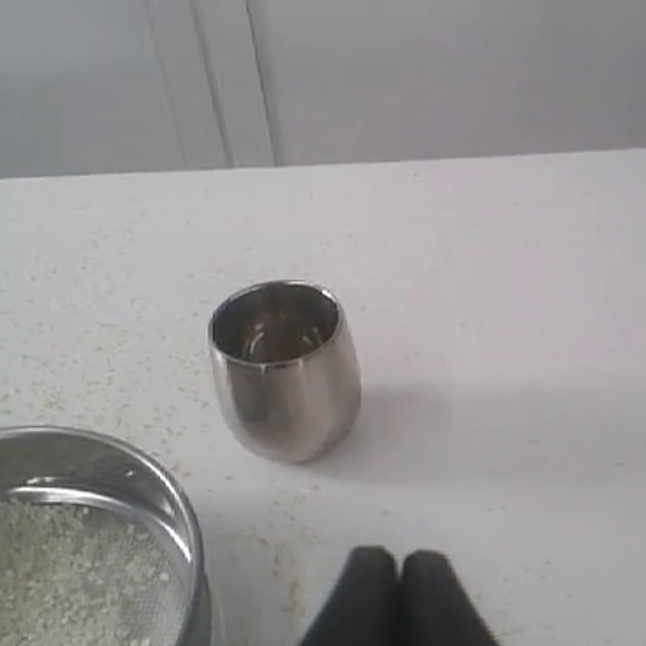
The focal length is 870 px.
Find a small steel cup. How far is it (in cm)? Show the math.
Location: (280, 384)
Opposite edges: (271, 282), (301, 461)
Span in pixels = sqrt((301 - 271)^2 + (461 - 282)^2) = 181 px
Real span: about 9.3 cm
Depth = focal length * real span / span in pixels = 870 * 9.3 / 181 = 44.7 cm
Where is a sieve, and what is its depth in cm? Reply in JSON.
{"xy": [115, 490], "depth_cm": 43.4}
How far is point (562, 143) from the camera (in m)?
1.053
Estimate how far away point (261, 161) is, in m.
1.078
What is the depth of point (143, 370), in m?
0.521
